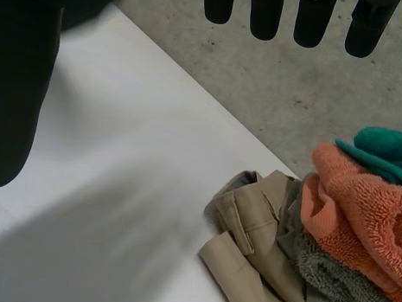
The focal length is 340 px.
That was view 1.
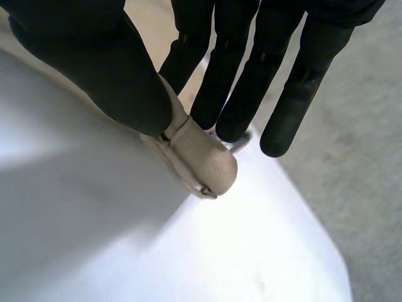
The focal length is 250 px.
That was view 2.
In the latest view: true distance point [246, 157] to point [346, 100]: 0.270 m.
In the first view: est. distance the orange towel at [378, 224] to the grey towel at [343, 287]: 0.067 m.
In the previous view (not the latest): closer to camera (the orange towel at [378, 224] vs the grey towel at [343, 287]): The orange towel.
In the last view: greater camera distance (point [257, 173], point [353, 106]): Point [353, 106].
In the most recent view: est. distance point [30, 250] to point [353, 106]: 0.606 m.
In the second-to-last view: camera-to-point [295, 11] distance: 0.622 m.
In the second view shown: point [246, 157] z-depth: 0.473 m.
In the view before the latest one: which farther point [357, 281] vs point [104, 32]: Point [104, 32].
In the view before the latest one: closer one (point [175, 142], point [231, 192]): Point [231, 192].
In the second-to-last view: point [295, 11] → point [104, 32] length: 0.342 m.
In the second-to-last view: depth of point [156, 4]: 0.687 m.
